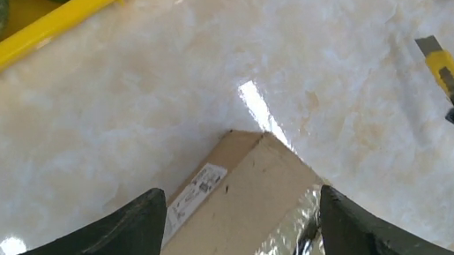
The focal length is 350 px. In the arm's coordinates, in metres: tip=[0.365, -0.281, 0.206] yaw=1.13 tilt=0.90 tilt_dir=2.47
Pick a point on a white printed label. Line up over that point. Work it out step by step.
White printed label: at (210, 176)
Where the gripper would land: (189, 170)
Error right in the image ~ 0.008 m
Error up in the image ~ -0.001 m
Image right, in the arm's axes = (cos(yaw), sin(yaw)) = (cos(1.13), sin(1.13)) = (0.427, 0.904)
Image up, in the arm's axes = (-sin(yaw), cos(yaw)) = (-0.904, 0.427)
Move = error right * image right + error up * image up = 0.008 * (0.427, 0.904) + (-0.001) * (-0.904, 0.427) = (0.004, 0.007) m
New position = tip + move = (0.365, -0.281) + (0.004, 0.007) = (0.369, -0.274) m
Length of the move = sqrt(0.004**2 + 0.007**2) = 0.008 m
Lined up already (within 0.02 m)? 0.008 < 0.02, so yes
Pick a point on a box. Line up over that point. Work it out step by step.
Box: at (239, 216)
Where the gripper would land: (189, 170)
Error right in the image ~ 0.022 m
Error up in the image ~ -0.026 m
Image right, in the arm's axes = (cos(yaw), sin(yaw)) = (cos(1.13), sin(1.13)) = (0.427, 0.904)
Image up, in the arm's axes = (-sin(yaw), cos(yaw)) = (-0.904, 0.427)
Move = error right * image right + error up * image up = 0.022 * (0.427, 0.904) + (-0.026) * (-0.904, 0.427) = (0.033, 0.009) m
New position = tip + move = (0.365, -0.281) + (0.033, 0.009) = (0.398, -0.272) m
Length of the move = sqrt(0.033**2 + 0.009**2) = 0.034 m
Lined up already (within 0.02 m)? 0.034 >= 0.02, so no
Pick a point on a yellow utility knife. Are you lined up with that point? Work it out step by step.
Yellow utility knife: at (449, 75)
Where the gripper would land: (189, 170)
Error right in the image ~ 0.233 m
Error up in the image ~ 0.089 m
Image right, in the arm's axes = (cos(yaw), sin(yaw)) = (cos(1.13), sin(1.13)) = (0.427, 0.904)
Image up, in the arm's axes = (-sin(yaw), cos(yaw)) = (-0.904, 0.427)
Move = error right * image right + error up * image up = 0.233 * (0.427, 0.904) + 0.089 * (-0.904, 0.427) = (0.019, 0.249) m
New position = tip + move = (0.365, -0.281) + (0.019, 0.249) = (0.384, -0.032) m
Length of the move = sqrt(0.019**2 + 0.249**2) = 0.250 m
Lined up (within 0.02 m)? 0.250 >= 0.02, so no
